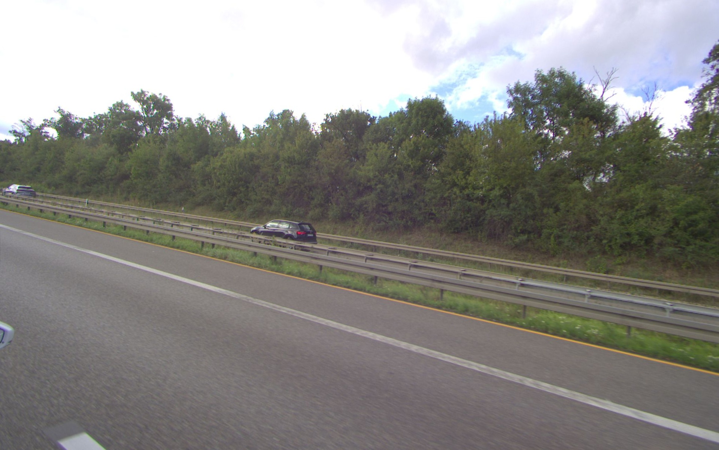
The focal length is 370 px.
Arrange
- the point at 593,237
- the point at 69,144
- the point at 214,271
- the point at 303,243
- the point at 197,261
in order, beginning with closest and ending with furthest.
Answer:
the point at 214,271 → the point at 197,261 → the point at 303,243 → the point at 593,237 → the point at 69,144

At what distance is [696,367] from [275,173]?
35.0 meters

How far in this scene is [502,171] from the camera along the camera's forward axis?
24.9 m

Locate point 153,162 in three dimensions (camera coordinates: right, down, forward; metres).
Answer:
(-27.13, -9.04, 48.29)

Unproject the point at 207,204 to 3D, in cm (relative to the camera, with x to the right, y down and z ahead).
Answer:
(-1695, -319, 4066)

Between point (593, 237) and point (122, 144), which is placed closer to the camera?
point (593, 237)

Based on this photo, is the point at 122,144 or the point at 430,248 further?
the point at 122,144

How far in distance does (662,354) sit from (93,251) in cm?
1388

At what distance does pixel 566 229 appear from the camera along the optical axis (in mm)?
22522

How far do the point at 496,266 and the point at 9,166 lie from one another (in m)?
93.0

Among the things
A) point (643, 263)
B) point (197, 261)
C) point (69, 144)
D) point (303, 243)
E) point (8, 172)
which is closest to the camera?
point (197, 261)

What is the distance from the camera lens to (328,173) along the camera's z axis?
104 ft

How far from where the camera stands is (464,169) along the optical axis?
27887 millimetres

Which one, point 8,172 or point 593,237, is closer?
point 593,237

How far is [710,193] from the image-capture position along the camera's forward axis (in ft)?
67.0

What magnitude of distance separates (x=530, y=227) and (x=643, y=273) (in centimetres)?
644

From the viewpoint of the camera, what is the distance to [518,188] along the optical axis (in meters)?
25.6

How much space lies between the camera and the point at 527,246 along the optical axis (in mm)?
23452

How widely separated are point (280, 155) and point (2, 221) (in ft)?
84.5

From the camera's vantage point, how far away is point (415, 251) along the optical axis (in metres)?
24.9

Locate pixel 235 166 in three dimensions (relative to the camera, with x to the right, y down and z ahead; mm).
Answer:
(-13065, -6881, 38538)

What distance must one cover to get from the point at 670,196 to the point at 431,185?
13.9 meters

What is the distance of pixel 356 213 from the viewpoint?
101ft
